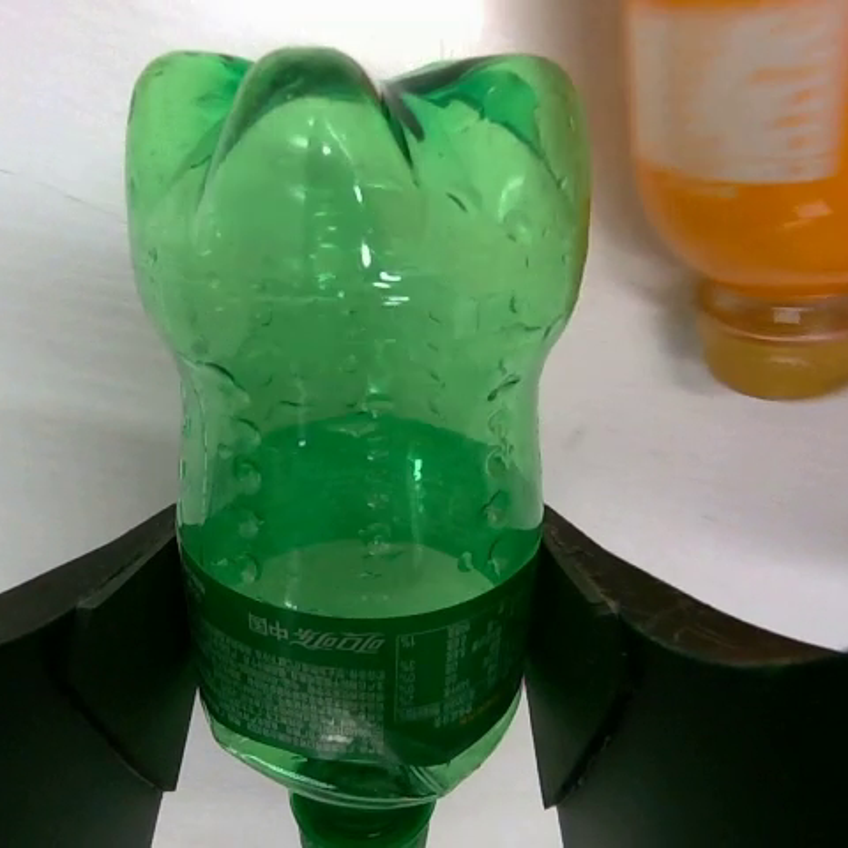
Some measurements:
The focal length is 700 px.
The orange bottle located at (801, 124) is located 10.4 cm from the end effector's fingertips.
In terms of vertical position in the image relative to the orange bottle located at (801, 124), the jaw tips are further down.
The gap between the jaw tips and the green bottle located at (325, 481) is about 5.6 cm.
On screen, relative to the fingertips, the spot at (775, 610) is lower.
